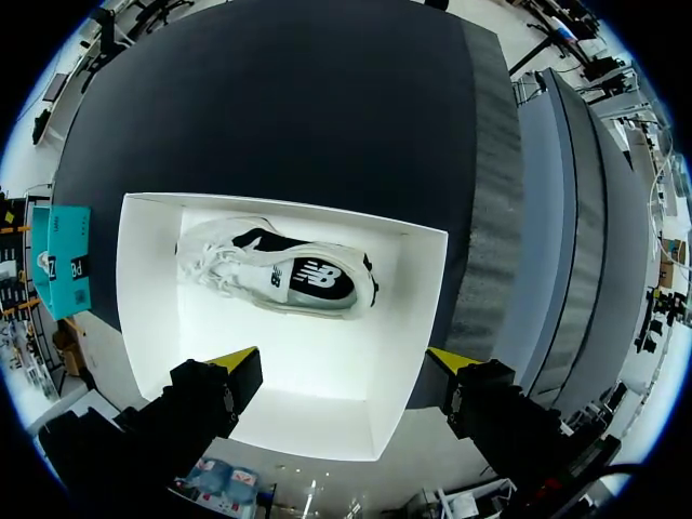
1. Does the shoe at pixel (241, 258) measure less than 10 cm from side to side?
yep
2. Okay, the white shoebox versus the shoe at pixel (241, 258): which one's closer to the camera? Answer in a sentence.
Measured from the camera, the closer of the white shoebox and the shoe at pixel (241, 258) is the shoe.
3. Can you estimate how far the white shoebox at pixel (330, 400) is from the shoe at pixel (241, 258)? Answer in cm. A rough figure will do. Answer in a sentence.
The vector from the shoe at pixel (241, 258) to the white shoebox at pixel (330, 400) has a length of 28 cm.
